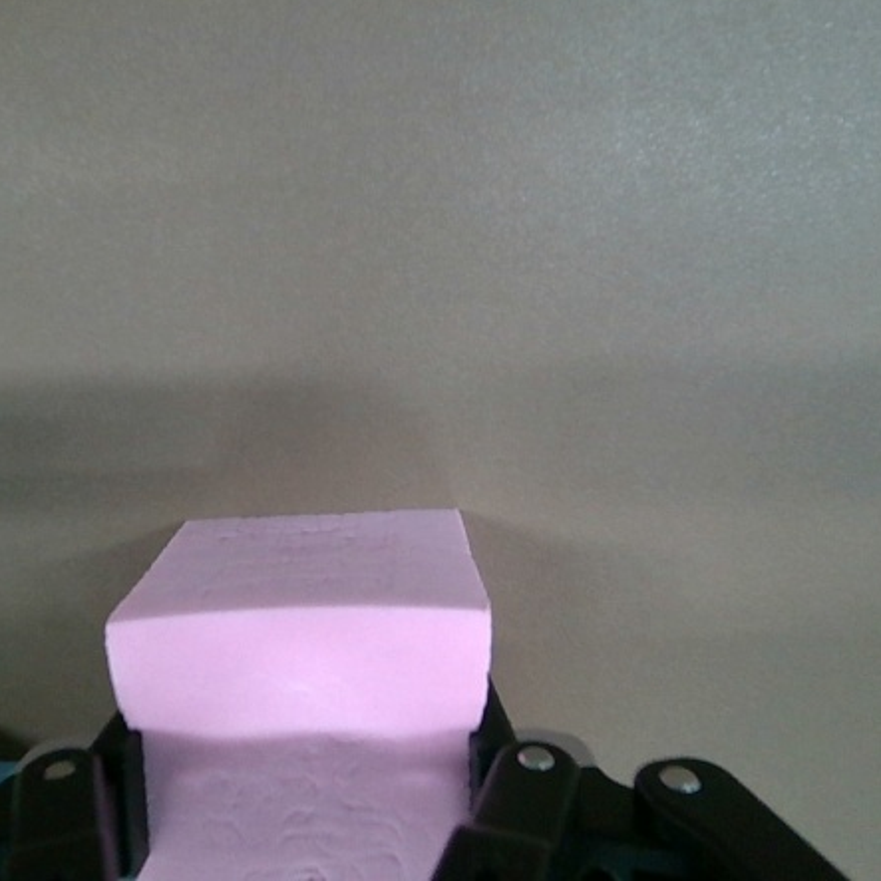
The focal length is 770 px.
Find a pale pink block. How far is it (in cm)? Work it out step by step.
Position in the image: (273, 627)
Edges: (108, 627), (489, 623)
Size in pixels = √((489 − 108)² + (627 − 623)²) = 381 px
Actual size ≈ 5.9 cm
Distance = focal length × actual size ÷ size in pixels = 770 × 5.9 ÷ 381 = 11.9 cm
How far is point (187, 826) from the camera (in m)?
0.122
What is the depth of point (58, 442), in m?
0.175
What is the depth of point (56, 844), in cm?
9.1
